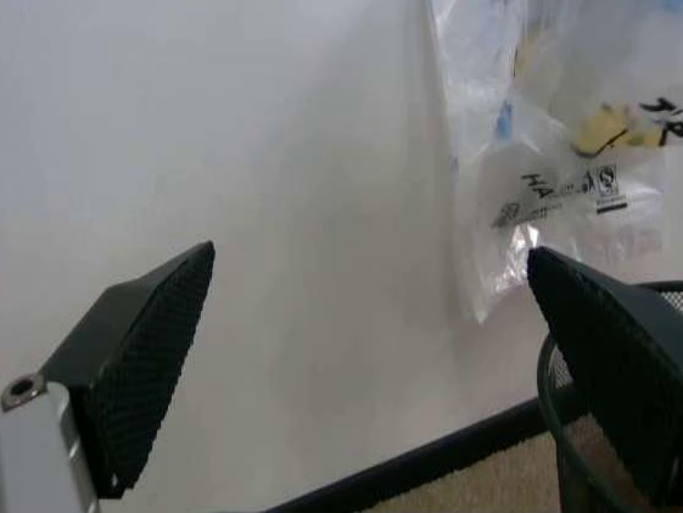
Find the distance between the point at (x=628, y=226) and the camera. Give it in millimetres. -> About 498 mm.
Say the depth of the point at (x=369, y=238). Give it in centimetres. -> About 49.5 cm.
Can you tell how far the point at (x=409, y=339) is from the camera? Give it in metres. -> About 0.542 m.
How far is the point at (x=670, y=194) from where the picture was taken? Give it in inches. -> About 21.9 in.
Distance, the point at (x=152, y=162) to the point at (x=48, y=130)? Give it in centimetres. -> About 10.3 cm.
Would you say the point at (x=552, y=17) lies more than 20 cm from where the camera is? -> Yes.
